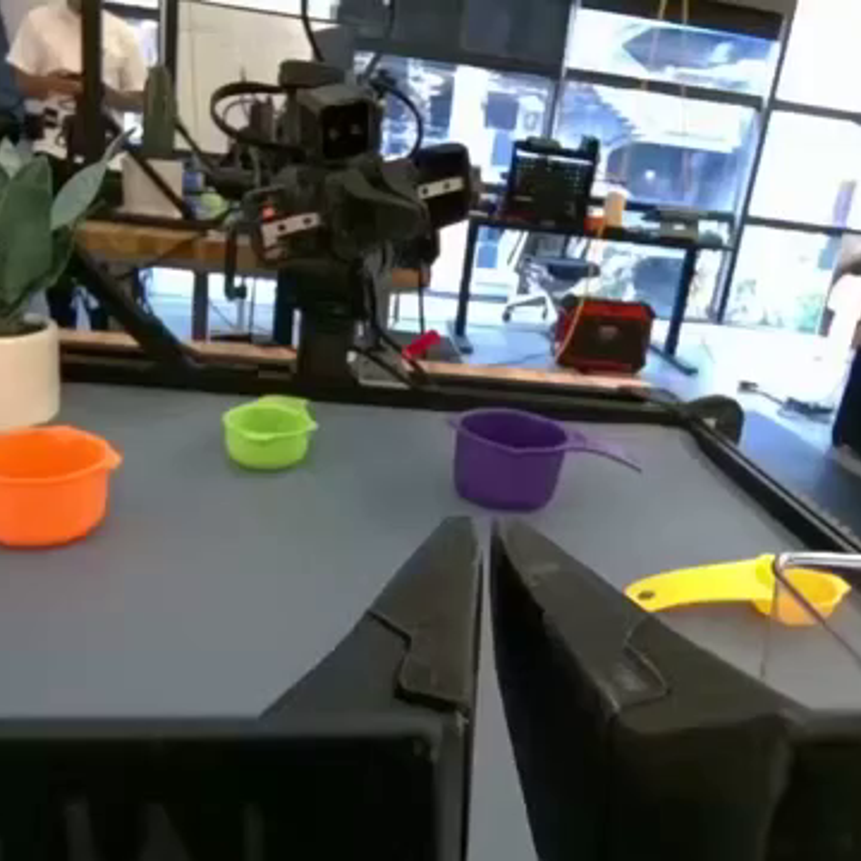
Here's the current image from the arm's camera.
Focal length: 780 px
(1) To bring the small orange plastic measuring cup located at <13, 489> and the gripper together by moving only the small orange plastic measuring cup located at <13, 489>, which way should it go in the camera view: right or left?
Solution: right
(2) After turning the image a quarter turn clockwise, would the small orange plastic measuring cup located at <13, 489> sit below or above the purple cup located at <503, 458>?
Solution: above
